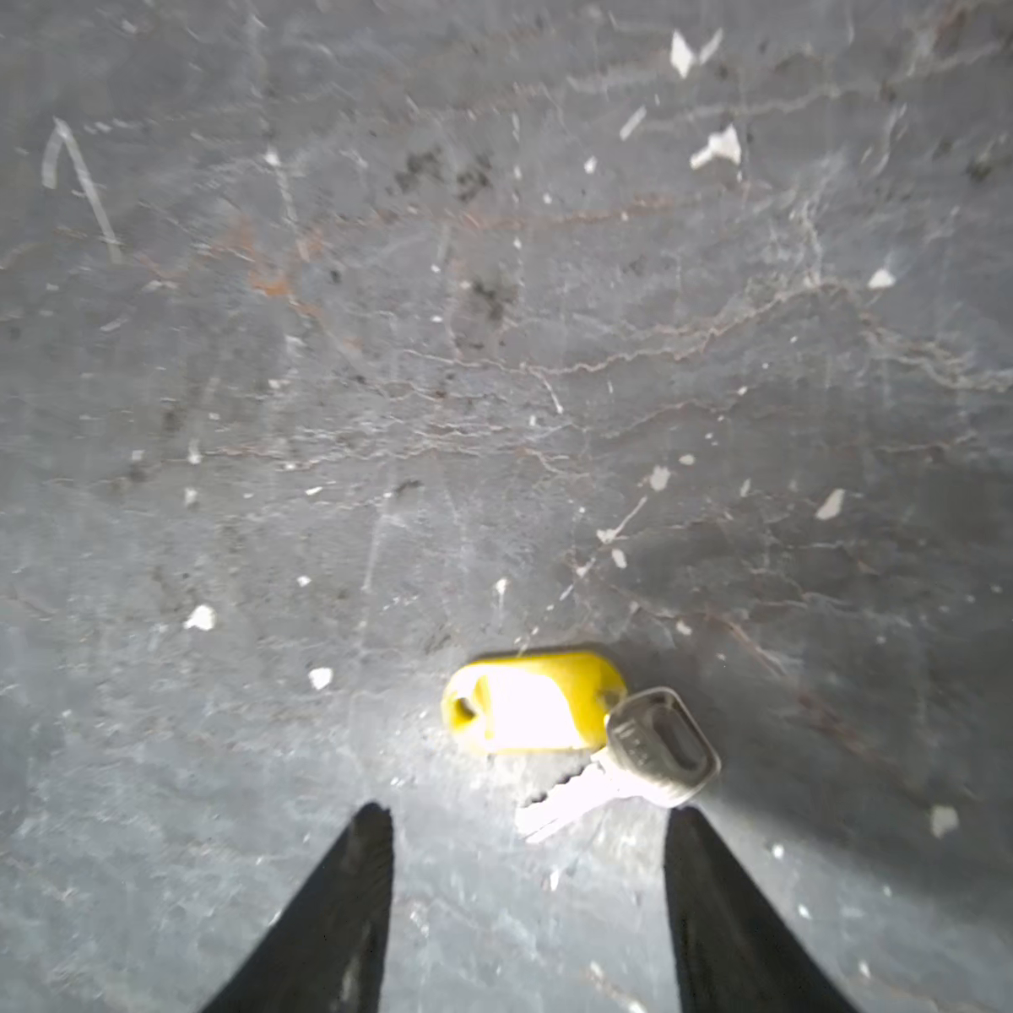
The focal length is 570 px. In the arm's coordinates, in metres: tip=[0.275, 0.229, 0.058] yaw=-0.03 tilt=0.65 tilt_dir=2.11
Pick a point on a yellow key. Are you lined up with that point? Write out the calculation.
Yellow key: pixel (517, 705)
Spot straight below the gripper: (594, 744)
Offset right in the image ≈ -0.019 m
Offset up in the image ≈ 0.006 m
Image right, in the arm's axes = (cos(yaw), sin(yaw)) = (cos(-0.03), sin(-0.03)) = (1.000, -0.030)
Image up, in the arm's axes = (-sin(yaw), cos(yaw)) = (0.030, 1.000)
Move = offset right * image right + offset up * image up = -0.019 * (1.000, -0.030) + 0.006 * (0.030, 1.000) = (-0.019, 0.007) m
Target = tip + move = (0.275, 0.229) + (-0.019, 0.007) = (0.256, 0.236) m
Distance to move = sqrt((-0.019)^2 + 0.007^2) = 0.02025 m
Lined up (within 0.02 m)? 0.02025 >= 0.02, so no
